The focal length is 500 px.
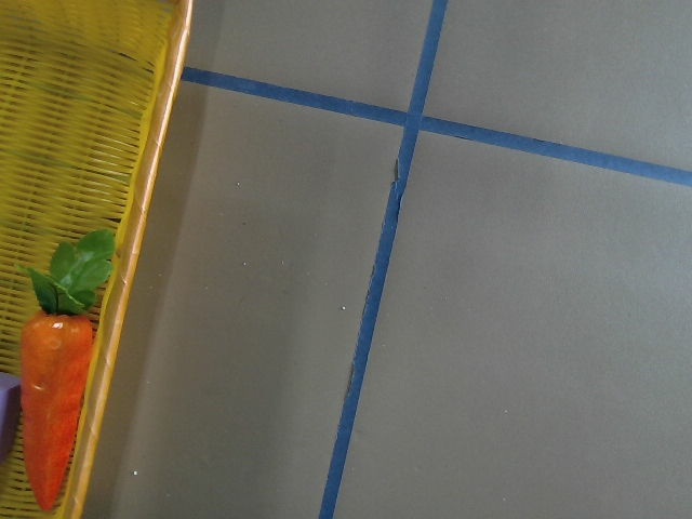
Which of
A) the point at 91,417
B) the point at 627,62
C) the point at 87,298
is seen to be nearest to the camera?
the point at 91,417

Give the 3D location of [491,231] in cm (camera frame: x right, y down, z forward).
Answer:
(10.2, -1.8, 35.5)

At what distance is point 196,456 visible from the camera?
0.362m

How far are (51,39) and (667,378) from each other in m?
0.496

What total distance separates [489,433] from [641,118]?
9.74 inches

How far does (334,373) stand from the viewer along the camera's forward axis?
359 millimetres

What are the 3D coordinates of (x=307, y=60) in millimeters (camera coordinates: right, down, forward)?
(-28, -141, 355)

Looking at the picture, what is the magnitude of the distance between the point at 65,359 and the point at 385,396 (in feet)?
0.705

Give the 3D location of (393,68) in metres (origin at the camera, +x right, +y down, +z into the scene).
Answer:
(0.032, -0.134, 0.354)

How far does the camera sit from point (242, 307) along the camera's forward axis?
0.359 metres

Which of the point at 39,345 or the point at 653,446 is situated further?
the point at 653,446

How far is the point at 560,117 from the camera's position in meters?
0.352

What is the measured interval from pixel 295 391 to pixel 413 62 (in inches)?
9.83

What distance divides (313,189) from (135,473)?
0.243 metres

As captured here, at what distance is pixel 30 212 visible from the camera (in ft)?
1.160

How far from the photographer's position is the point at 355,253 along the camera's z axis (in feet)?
1.172

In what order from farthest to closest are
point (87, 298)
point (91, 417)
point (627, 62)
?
1. point (627, 62)
2. point (87, 298)
3. point (91, 417)

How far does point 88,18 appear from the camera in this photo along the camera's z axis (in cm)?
32.6

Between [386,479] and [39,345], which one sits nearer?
[39,345]

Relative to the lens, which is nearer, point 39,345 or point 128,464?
point 39,345

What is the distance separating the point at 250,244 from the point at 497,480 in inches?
9.64

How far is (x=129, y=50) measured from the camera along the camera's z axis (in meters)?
0.341

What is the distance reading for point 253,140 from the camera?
0.356 meters
